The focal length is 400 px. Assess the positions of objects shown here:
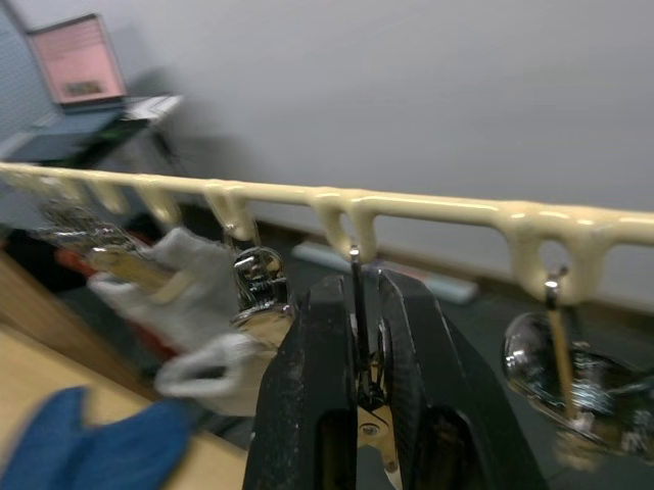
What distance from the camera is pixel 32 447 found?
34.9 centimetres

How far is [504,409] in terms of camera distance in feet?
0.204

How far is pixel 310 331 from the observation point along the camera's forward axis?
72 millimetres

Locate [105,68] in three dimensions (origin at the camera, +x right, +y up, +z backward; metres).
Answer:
(-0.586, 0.457, -1.038)

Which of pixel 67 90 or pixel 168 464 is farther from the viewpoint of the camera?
pixel 67 90

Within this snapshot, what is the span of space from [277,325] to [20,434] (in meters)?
0.401

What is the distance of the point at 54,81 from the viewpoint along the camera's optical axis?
45.65 inches

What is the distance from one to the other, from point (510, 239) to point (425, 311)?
0.027 metres

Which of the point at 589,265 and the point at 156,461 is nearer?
the point at 589,265

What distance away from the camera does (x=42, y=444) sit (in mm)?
347

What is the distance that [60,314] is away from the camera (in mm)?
480

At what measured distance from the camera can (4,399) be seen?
0.413m

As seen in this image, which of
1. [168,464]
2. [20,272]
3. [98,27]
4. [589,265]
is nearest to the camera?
[589,265]

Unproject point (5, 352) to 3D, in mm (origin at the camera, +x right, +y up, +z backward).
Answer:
(-388, -134, -473)

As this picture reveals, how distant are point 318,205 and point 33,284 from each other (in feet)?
1.618

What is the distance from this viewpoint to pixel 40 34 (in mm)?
1084

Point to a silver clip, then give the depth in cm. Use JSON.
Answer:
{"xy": [365, 407], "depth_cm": 9.0}
